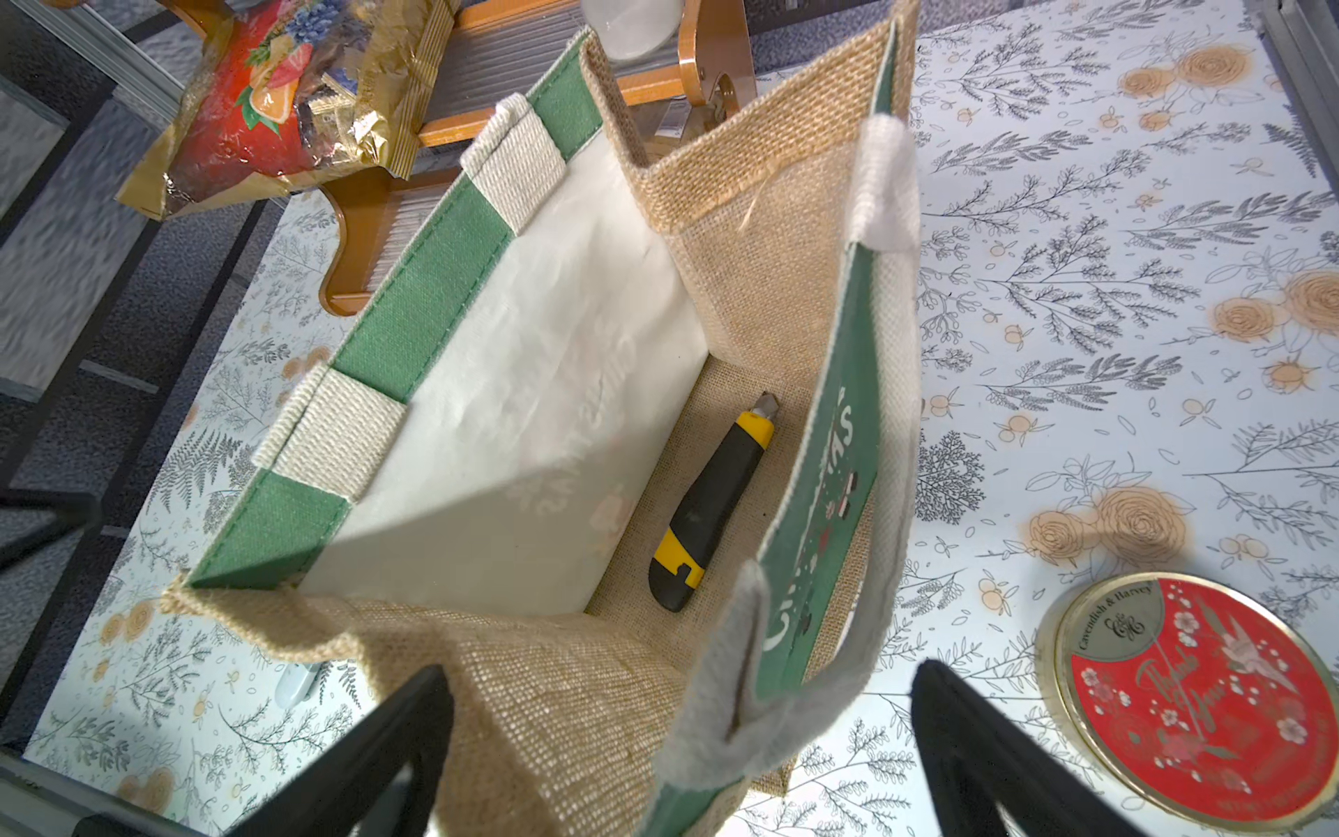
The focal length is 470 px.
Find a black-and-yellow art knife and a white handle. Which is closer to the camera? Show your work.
Black-and-yellow art knife: at (713, 500), depth ~ 34.3 cm
White handle: at (730, 688), depth ~ 9.1 cm
Comparison: 9.1 < 34.3
Closer to the camera: white handle
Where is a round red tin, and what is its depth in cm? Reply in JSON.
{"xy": [1194, 695], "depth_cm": 21.4}
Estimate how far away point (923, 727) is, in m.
0.095
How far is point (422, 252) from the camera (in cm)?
18.6
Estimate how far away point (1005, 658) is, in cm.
26.8
